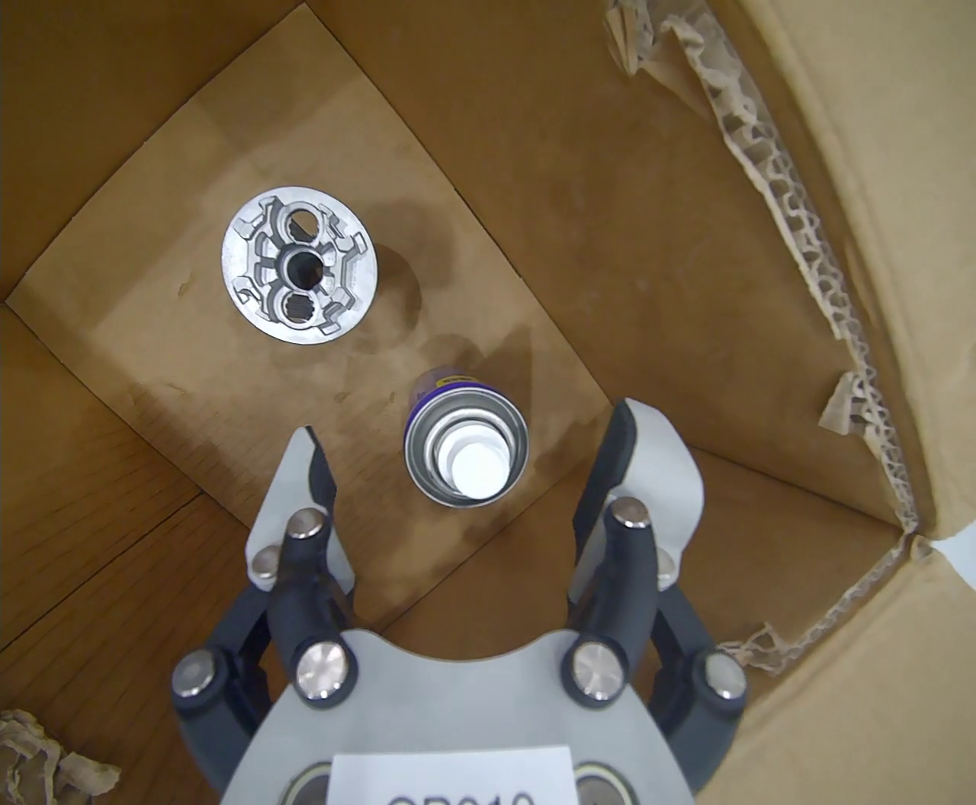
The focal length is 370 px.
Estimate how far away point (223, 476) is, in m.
0.21
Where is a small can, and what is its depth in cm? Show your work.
Location: (466, 437)
Edges: (408, 418), (523, 470)
Apparent size = √((523 - 408)² + (470 - 418)²) = 126 px
True size ≈ 4.5 cm
Depth = focal length × true size / apparent size = 370 × 4.5 / 126 = 13.2 cm
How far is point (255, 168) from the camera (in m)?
0.18
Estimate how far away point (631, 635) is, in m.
0.07
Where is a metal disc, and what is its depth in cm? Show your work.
Location: (303, 286)
Edges: (299, 187), (299, 344)
Apparent size = 344 - 187 = 157 px
True size ≈ 6.1 cm
Depth = focal length × true size / apparent size = 370 × 6.1 / 157 = 14.4 cm
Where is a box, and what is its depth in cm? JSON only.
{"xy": [130, 163], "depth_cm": 16.6}
